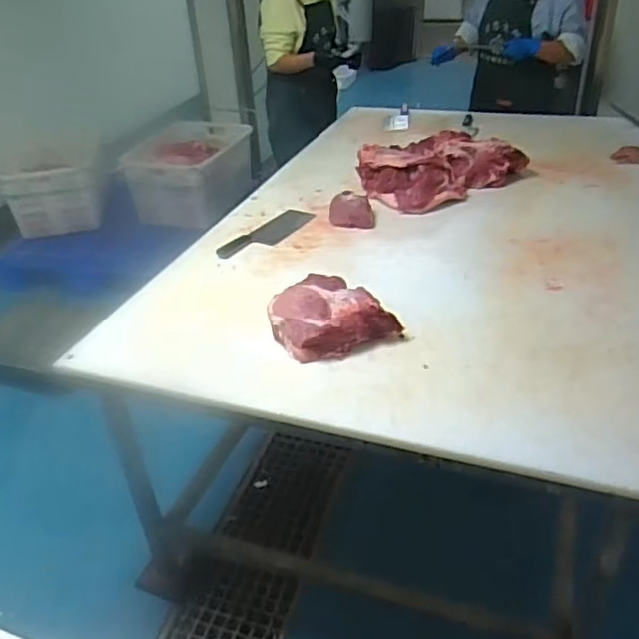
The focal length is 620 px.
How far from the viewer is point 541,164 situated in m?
1.854

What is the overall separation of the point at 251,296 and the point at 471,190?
742 millimetres

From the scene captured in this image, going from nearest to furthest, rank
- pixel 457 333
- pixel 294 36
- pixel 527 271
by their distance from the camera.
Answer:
pixel 457 333, pixel 527 271, pixel 294 36

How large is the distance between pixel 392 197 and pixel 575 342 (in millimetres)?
694

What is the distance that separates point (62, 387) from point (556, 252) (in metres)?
1.764

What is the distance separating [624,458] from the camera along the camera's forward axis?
0.970 meters

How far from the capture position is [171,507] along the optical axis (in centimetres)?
158.8

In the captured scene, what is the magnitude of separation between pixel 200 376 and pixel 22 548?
107.9 cm

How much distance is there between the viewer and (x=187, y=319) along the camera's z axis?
1327mm

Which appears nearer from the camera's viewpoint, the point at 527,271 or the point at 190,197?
the point at 527,271

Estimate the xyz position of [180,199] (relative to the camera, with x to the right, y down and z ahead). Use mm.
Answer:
(-637, -550, 2865)

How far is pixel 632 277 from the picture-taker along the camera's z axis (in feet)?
4.337

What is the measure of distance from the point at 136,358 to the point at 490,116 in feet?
4.853

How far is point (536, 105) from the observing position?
7.138 feet

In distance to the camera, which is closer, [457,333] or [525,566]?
[457,333]

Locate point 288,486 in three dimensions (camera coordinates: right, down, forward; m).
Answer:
(-0.090, 0.476, 1.781)

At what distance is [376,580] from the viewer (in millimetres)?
1642

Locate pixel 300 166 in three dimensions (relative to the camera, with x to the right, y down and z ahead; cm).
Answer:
(-6.1, -47.7, 194.6)

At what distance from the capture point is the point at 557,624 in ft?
4.541

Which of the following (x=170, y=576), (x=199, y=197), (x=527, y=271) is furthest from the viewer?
(x=199, y=197)

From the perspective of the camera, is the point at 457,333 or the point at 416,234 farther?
the point at 416,234

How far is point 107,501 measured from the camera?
192.8cm

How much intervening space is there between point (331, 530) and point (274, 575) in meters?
0.199
